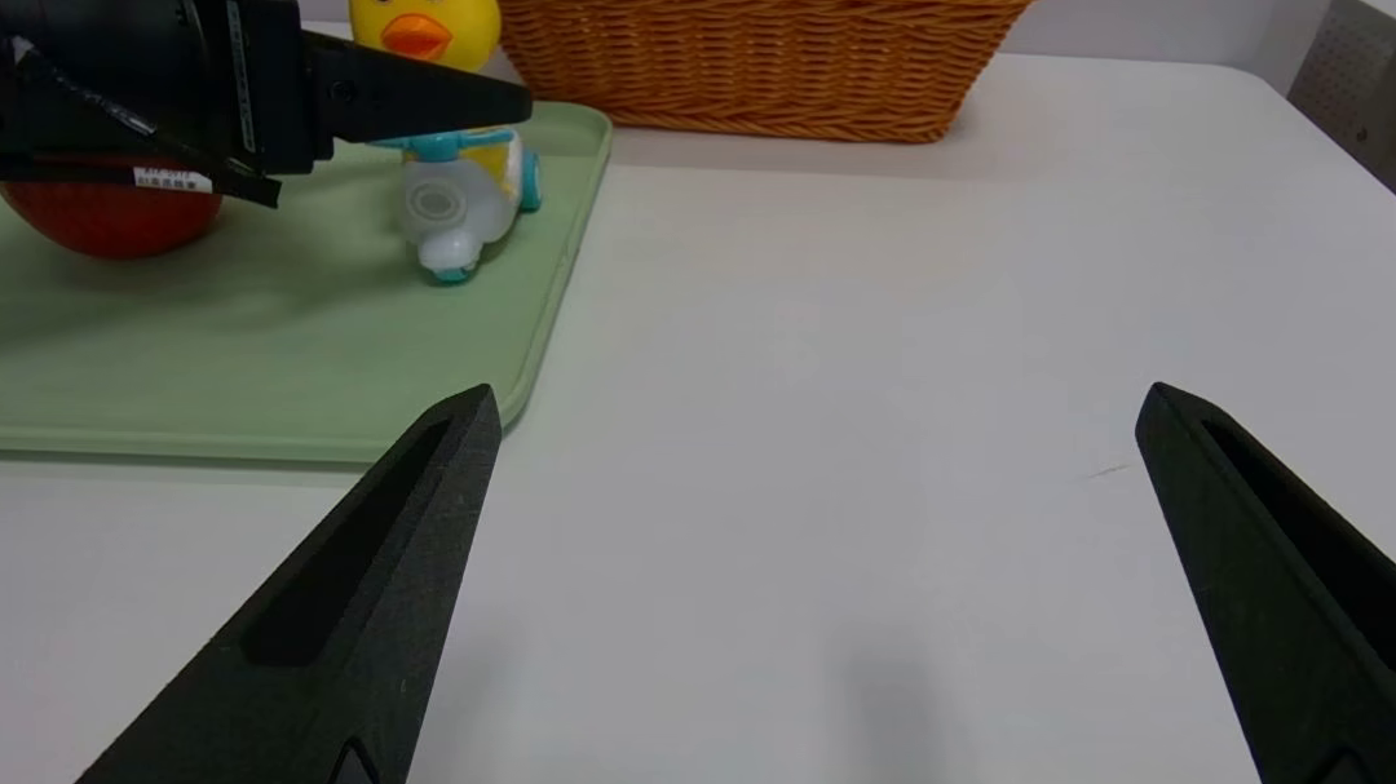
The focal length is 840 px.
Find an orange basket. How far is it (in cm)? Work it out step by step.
Position in the image: (843, 58)
Edges: (512, 59), (988, 59)
Span in pixels = 988 - 512 = 476 px
Real span ~ 23.7 cm
Distance from the camera = focal length * real span / span in pixels = 840 * 23.7 / 476 = 41.8 cm
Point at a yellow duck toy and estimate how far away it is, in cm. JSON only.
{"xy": [423, 17], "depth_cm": 28.1}
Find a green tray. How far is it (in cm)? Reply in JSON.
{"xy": [263, 346], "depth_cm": 29.9}
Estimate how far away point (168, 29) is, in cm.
23.3
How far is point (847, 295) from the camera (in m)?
0.340
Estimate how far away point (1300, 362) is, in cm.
31.7
